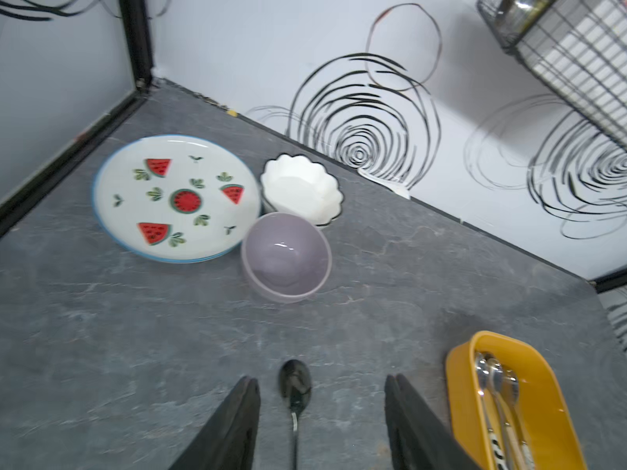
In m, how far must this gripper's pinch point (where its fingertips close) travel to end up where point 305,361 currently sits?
0.261

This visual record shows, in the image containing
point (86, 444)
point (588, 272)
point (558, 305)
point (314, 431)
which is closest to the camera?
point (86, 444)

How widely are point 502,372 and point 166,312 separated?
502 millimetres

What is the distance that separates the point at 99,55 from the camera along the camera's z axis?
0.419 m

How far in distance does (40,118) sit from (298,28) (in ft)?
1.267

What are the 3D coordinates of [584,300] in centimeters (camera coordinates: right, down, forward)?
(67.3, 15.2, 62.6)

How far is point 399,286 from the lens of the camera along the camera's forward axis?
1.472 ft

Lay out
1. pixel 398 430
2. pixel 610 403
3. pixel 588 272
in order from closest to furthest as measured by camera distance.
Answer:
pixel 398 430 < pixel 610 403 < pixel 588 272

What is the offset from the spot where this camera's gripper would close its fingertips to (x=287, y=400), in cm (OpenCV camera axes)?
(-3.3, 12.9, 21.2)

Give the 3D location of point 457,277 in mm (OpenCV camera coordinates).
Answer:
(285, 79, 511)

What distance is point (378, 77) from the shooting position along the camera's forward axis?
0.463 m

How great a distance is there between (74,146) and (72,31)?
14.3 cm

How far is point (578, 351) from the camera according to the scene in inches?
20.74

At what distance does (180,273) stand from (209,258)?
41mm

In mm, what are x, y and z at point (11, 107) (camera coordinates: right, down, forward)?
(-358, -142, 326)

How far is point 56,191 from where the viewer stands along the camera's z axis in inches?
13.16

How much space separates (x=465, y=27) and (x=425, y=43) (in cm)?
5.6

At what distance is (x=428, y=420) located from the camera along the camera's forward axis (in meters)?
0.068

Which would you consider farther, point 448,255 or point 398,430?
point 448,255

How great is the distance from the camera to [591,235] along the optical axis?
2.005 feet

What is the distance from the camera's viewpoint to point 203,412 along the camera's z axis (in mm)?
276

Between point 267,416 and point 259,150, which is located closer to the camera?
point 267,416

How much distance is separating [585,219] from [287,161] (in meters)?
0.688

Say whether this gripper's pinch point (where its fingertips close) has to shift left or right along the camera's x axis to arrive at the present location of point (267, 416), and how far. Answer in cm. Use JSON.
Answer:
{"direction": "left", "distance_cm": 5.4}

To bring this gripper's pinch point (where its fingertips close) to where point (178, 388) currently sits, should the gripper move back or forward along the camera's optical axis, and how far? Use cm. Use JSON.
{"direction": "forward", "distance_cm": 18.4}

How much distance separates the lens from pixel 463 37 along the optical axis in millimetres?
400

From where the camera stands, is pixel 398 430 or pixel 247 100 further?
pixel 247 100
